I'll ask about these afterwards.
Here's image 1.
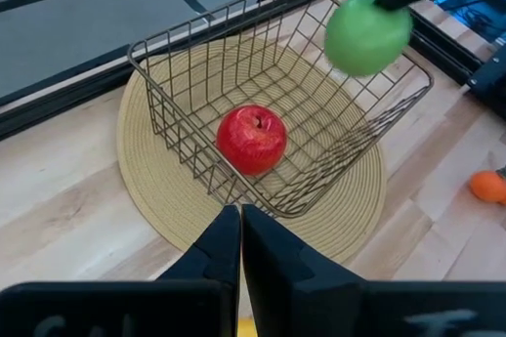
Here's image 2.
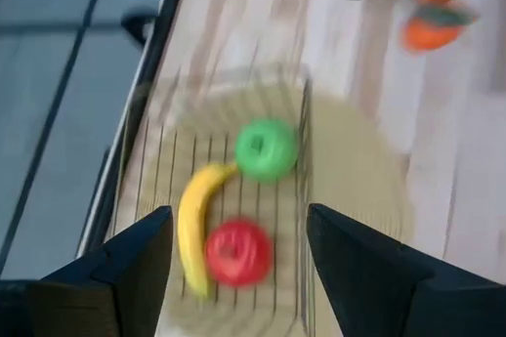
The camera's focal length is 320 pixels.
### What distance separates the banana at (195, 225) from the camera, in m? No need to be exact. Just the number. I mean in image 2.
0.41

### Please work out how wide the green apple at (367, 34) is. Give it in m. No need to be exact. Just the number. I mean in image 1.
0.08

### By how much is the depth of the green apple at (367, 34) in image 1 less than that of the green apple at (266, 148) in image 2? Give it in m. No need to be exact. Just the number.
0.08

